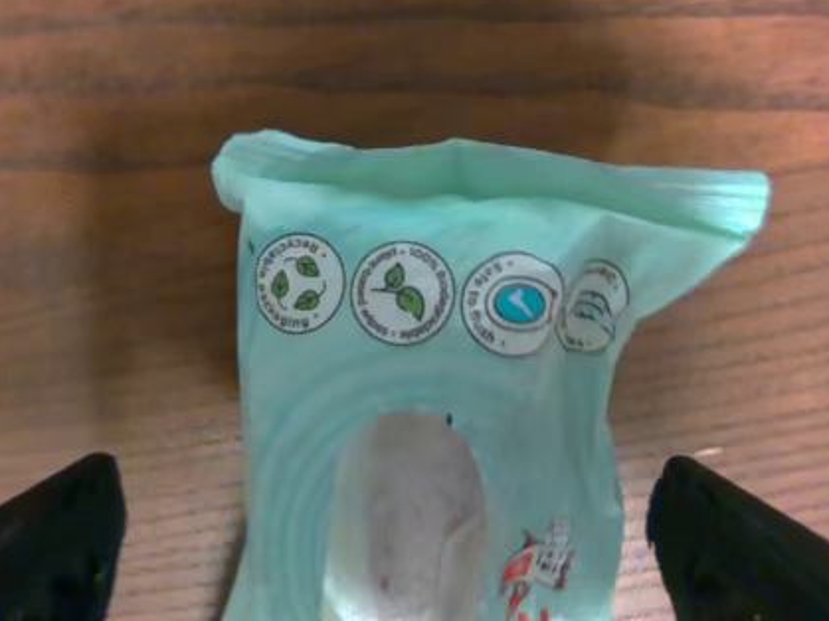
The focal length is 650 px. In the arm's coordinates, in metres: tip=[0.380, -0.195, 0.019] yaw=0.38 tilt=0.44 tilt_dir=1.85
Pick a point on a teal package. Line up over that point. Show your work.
Teal package: pixel (460, 266)
Where the gripper would land: (376, 492)
Offset right in the image ≈ 0.010 m
Offset up in the image ≈ 0.034 m
Image right, in the arm's axes = (cos(yaw), sin(yaw)) = (cos(0.38), sin(0.38)) = (0.929, 0.371)
Image up, in the arm's axes = (-sin(yaw), cos(yaw)) = (-0.371, 0.929)
Move = offset right × image right + offset up × image up = 0.010 × (0.929, 0.371) + 0.034 × (-0.371, 0.929) = (-0.003, 0.035) m
New position = tip + move = (0.380, -0.195) + (-0.003, 0.035) = (0.377, -0.160) m
Distance to move = √((-0.003)² + 0.035²) = 0.035 m
Already lined up (within 0.02 m)? 0.035 ≥ 0.02, so no
